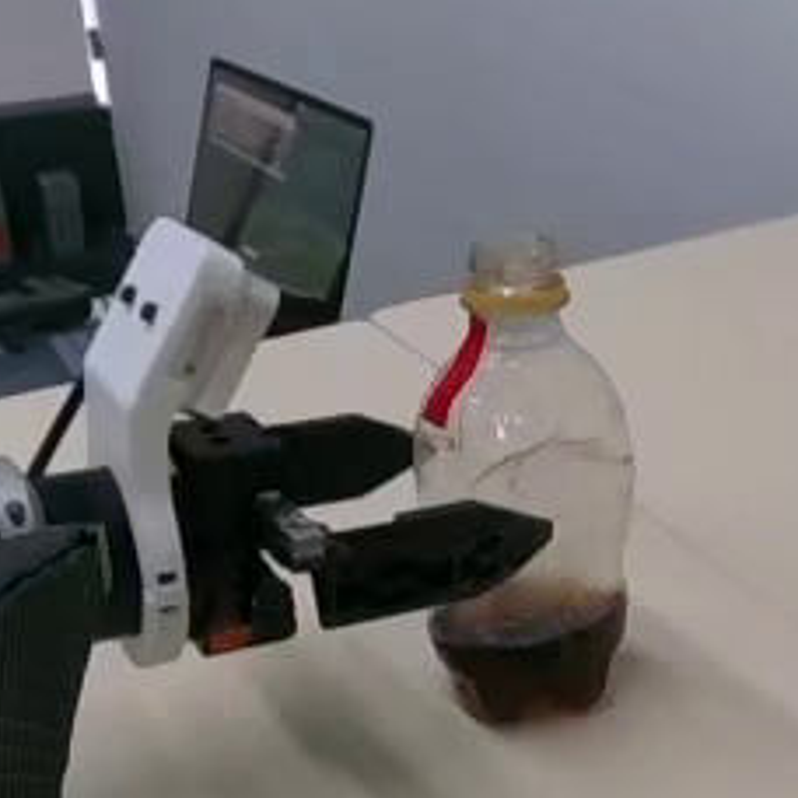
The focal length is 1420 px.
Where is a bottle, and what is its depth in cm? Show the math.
Location: (523, 421)
Opposite edges: (511, 241), (539, 716)
Apparent size = sqrt((539 - 511)**2 + (716 - 241)**2) = 476 px
Real size ~ 14.6 cm
Depth = focal length * real size / apparent size = 1420 * 14.6 / 476 = 43.6 cm
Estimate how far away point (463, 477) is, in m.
0.41
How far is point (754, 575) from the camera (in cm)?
50.8
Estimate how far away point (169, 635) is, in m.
0.36
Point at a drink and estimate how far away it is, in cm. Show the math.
Location: (523, 649)
Opposite edges: (439, 658), (610, 658)
Apparent size = 610 - 439 = 171 px
Real size ~ 5.3 cm
Depth = focal length * real size / apparent size = 1420 * 5.3 / 171 = 44.0 cm
